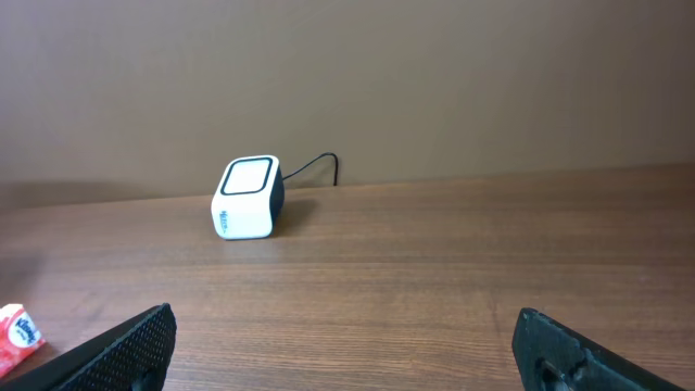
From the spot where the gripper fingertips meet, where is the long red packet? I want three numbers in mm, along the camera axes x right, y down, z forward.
[-322, 112, 256]
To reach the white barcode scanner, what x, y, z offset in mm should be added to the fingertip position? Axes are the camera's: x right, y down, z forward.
[-134, -32, 408]
